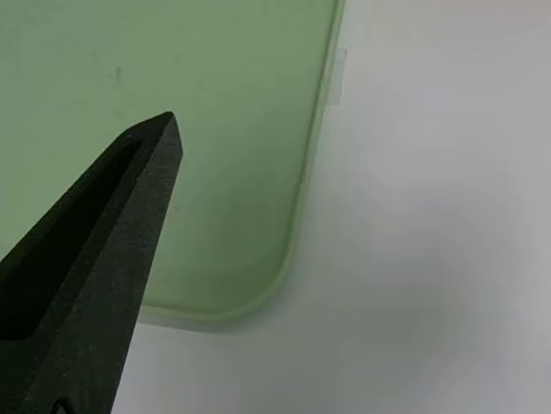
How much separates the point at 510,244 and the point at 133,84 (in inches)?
7.77

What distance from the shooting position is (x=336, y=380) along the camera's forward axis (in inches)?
11.04

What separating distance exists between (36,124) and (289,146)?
0.414ft

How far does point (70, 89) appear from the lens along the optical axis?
352mm

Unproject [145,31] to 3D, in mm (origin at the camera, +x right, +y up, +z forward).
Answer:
(-66, 90, 355)

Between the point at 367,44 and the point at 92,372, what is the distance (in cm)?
26.7

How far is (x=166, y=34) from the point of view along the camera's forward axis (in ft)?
1.155

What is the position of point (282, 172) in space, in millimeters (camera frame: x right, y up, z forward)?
(4, 16, 314)

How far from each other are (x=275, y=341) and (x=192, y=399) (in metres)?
0.041

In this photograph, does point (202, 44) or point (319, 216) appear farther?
point (202, 44)

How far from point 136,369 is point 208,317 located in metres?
0.039

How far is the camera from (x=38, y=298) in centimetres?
9.1

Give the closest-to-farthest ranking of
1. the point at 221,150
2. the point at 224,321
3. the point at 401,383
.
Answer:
the point at 401,383 < the point at 224,321 < the point at 221,150

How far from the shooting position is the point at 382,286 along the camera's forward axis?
28.9 centimetres

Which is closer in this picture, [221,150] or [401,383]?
[401,383]

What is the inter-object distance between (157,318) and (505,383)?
149 millimetres

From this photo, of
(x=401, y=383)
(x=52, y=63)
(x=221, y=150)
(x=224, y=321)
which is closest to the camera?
(x=401, y=383)

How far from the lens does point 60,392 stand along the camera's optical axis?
0.270 feet

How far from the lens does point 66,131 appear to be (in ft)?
1.128

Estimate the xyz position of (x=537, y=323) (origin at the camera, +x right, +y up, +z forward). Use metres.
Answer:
(0.108, -0.048, 0.269)

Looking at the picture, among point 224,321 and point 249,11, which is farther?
point 249,11

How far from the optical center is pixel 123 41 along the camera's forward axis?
1.167ft

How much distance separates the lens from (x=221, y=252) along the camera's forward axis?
30.7 cm
